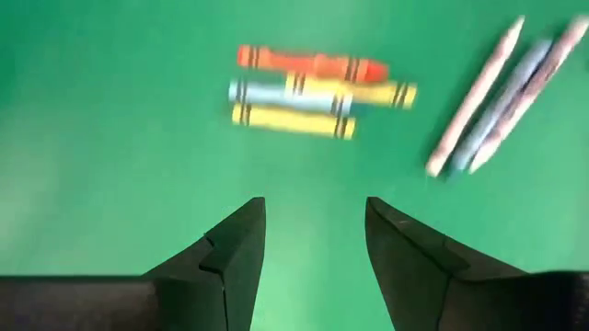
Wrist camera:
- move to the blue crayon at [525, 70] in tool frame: Right by 4.7 inches, then up by 1.8 inches, then forward by 3.0 inches.
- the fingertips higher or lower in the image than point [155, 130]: Lower.
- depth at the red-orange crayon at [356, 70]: 7.0 inches.
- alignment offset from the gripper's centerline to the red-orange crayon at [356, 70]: Right by 1.1 inches, then up by 1.8 inches.
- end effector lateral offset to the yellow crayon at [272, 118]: Left by 0.9 inches.
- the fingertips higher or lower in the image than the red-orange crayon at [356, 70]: Lower.
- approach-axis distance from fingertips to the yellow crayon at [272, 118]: 3.6 inches.
